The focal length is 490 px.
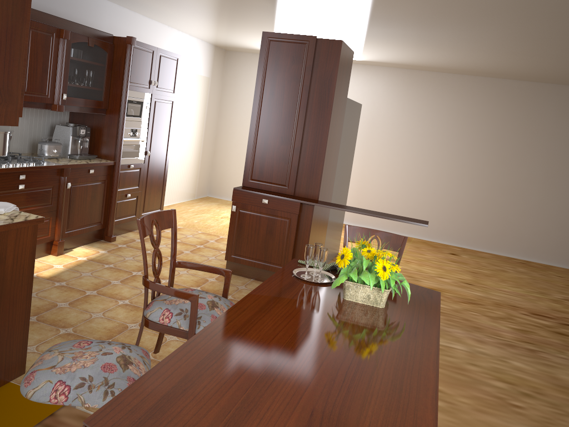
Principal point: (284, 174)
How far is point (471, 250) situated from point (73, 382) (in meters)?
6.44

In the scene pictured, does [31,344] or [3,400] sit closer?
[3,400]

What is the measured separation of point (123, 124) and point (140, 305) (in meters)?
2.01

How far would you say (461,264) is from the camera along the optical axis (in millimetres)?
6113

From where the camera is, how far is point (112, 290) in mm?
3717

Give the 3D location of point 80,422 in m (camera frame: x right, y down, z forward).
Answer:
(-0.91, 1.11, 2.20)

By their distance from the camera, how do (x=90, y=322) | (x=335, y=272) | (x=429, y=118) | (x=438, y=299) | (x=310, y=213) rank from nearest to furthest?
(x=438, y=299), (x=335, y=272), (x=90, y=322), (x=310, y=213), (x=429, y=118)

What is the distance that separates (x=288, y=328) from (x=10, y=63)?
5.36ft

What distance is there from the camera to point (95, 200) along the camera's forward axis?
15.5ft

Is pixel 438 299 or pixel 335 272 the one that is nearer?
pixel 438 299

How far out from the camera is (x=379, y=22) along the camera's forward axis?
14.6 ft

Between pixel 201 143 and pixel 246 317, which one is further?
pixel 201 143

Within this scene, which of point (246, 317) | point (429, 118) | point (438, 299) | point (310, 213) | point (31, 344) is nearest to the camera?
point (246, 317)

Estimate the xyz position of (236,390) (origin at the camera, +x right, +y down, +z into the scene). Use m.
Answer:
(-0.12, 0.55, 1.26)

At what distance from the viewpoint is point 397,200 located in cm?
741

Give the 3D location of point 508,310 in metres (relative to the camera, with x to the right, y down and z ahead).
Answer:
(2.10, 1.28, 4.60)

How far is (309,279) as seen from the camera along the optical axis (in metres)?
2.23

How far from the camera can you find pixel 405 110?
729cm

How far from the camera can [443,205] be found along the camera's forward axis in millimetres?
7210

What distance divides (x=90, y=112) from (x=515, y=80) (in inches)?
218

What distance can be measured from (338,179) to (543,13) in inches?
92.3

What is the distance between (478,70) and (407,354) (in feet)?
18.4

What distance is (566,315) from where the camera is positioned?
469cm
